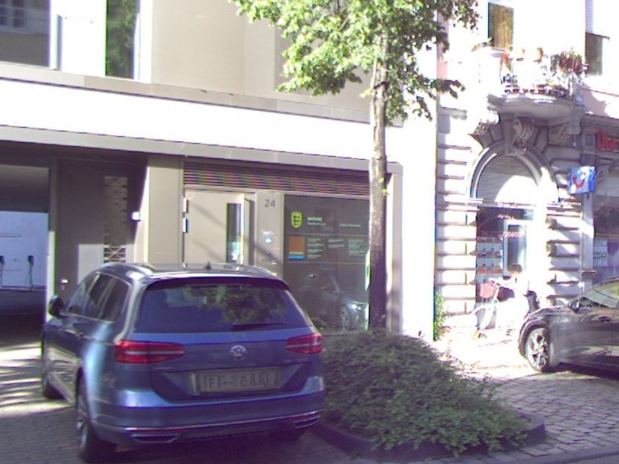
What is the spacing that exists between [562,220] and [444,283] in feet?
10.6

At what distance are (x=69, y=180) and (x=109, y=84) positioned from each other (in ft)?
5.76

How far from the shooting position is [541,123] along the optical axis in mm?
15171

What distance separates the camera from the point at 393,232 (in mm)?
13566

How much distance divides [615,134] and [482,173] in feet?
11.6

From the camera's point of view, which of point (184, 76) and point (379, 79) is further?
point (184, 76)

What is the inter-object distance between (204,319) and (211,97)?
736cm

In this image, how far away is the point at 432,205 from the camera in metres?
14.1

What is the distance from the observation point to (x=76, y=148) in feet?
40.6

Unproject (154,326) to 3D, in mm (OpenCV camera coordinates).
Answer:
(-1045, 629, 5381)

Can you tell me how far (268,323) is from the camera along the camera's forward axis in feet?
18.7

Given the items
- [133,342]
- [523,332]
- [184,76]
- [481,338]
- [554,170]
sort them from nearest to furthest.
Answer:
[133,342]
[523,332]
[184,76]
[481,338]
[554,170]

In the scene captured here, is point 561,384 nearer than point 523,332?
Yes

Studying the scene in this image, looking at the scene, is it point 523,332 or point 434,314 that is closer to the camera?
point 523,332

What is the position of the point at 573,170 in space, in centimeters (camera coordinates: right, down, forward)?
(546, -122, 1502)

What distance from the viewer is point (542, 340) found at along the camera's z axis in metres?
10.7

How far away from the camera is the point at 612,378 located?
9.43 meters

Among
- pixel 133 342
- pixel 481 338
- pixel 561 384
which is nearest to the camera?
pixel 133 342

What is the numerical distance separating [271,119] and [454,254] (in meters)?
4.32

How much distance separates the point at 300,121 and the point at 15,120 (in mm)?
4270

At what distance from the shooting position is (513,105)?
1439 centimetres

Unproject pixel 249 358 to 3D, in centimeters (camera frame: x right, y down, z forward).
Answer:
(-41, 88, 552)

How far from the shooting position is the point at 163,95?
1205cm
